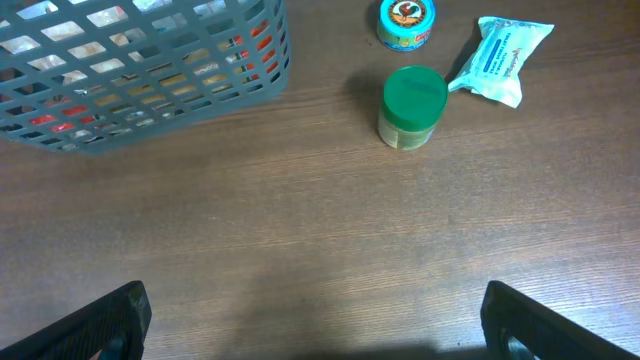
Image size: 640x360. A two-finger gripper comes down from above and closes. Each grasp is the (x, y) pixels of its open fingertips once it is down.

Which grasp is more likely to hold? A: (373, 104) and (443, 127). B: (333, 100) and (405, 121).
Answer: A

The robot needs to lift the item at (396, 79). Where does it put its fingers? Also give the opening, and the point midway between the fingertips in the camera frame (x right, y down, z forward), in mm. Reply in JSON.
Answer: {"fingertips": [[373, 97], [449, 118]], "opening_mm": 86, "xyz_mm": [105, -80, 364]}

